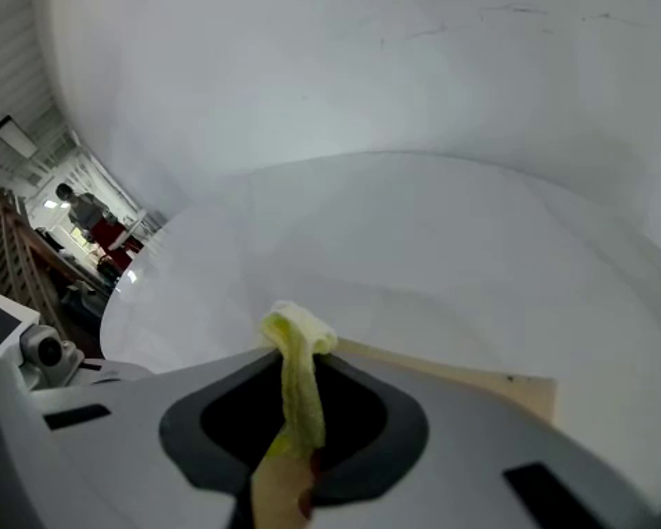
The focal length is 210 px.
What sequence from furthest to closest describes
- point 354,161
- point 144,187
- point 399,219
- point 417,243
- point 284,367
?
1. point 144,187
2. point 354,161
3. point 399,219
4. point 417,243
5. point 284,367

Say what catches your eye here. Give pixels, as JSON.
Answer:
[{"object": "cloth", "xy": [293, 338]}, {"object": "book", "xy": [528, 393]}]

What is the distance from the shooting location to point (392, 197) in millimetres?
250

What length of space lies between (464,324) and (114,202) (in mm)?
4127

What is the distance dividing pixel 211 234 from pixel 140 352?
9.90 inches

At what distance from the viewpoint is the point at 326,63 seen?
0.778 feet

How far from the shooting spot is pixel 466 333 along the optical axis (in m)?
0.14

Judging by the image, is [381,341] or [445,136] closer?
[381,341]

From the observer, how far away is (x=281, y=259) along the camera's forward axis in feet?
0.83

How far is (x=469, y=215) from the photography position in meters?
0.19

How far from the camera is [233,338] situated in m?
0.21

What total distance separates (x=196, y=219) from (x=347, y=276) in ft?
1.54

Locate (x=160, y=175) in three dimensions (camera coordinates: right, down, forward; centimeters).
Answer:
(-94.5, -48.9, 88.1)

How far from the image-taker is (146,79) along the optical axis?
1.130ft

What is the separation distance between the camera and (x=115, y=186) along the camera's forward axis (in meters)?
1.97

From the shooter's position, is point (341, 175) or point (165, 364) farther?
point (341, 175)

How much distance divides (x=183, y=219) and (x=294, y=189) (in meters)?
0.41

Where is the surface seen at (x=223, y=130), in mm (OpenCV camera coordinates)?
(-273, -348, 438)
